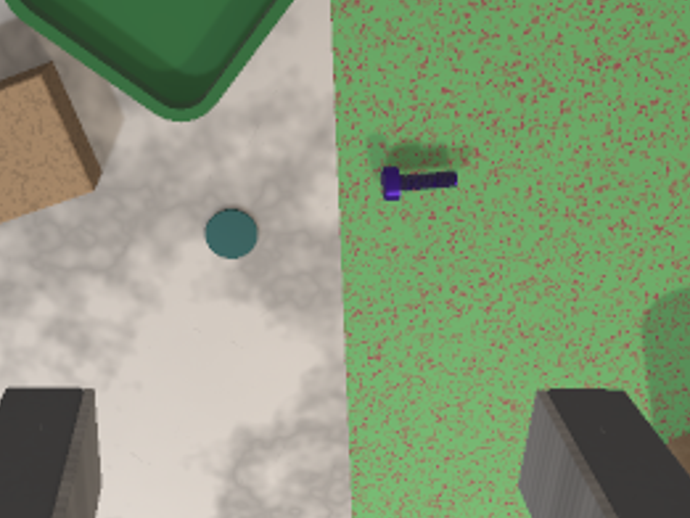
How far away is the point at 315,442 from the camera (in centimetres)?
45.3

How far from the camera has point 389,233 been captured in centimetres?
40.7

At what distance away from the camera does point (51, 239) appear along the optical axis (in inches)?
15.32

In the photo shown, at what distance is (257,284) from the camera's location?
410 millimetres

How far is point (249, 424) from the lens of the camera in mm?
445

